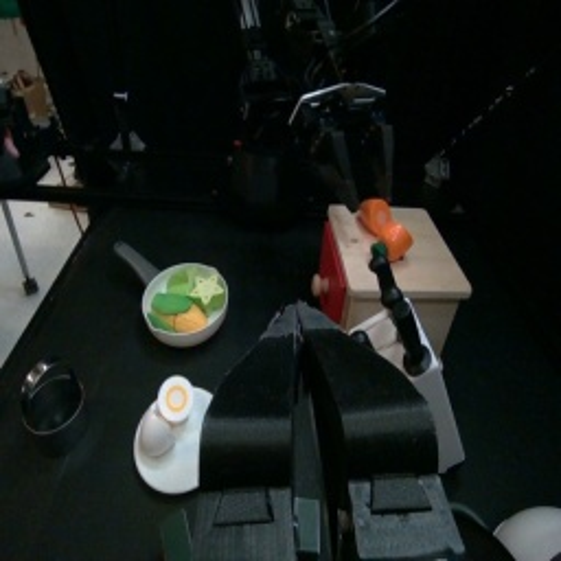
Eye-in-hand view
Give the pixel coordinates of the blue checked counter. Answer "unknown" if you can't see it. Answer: unknown
